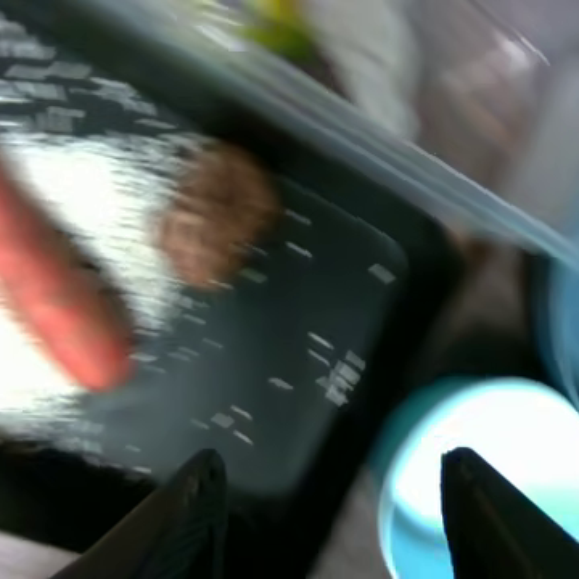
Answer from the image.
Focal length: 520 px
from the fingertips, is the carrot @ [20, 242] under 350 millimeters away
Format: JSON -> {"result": true}
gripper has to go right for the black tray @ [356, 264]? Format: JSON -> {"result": true}
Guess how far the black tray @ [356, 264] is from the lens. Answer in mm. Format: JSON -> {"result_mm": 264}
